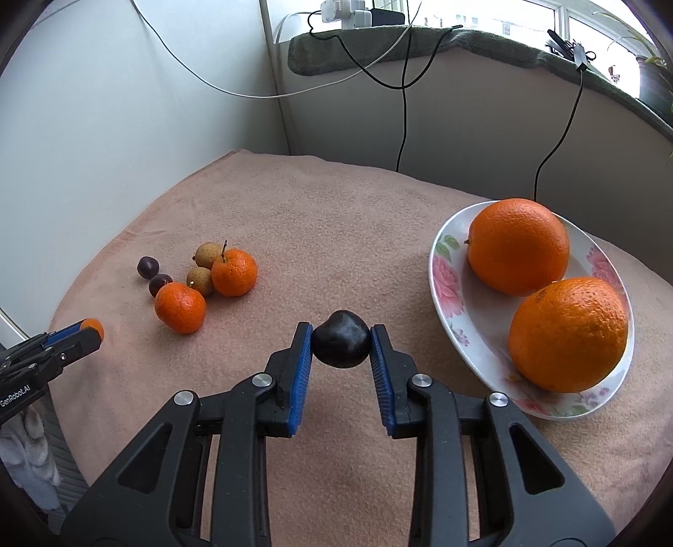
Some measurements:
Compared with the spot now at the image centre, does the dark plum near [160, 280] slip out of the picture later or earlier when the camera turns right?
earlier
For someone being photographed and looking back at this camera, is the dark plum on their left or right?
right
